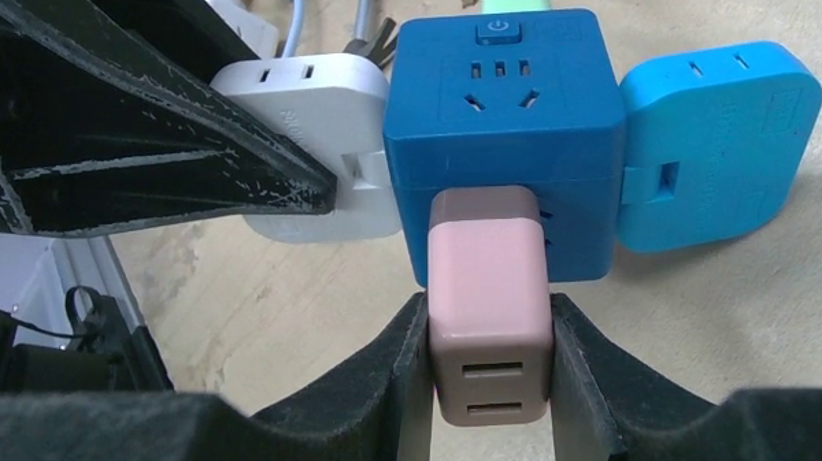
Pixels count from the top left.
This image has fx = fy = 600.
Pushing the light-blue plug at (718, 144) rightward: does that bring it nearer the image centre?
no
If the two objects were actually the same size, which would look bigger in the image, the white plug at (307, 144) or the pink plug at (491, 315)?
the pink plug
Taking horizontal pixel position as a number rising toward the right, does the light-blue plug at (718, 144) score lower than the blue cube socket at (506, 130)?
no
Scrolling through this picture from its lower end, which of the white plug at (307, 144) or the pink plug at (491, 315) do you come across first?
the pink plug
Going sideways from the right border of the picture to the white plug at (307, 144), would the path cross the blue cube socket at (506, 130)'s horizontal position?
yes
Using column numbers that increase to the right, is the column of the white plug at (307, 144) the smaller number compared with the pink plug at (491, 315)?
yes
